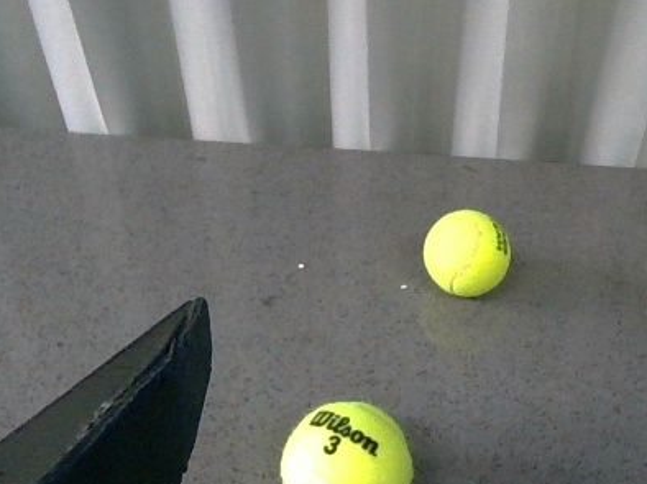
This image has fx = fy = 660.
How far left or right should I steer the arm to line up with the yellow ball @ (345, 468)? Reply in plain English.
4.2 centimeters left.
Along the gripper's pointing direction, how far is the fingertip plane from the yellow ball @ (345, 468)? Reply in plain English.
13.4 centimeters forward.
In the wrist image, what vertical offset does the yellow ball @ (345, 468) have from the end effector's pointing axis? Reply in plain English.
Nudge it 21.2 centimeters down.
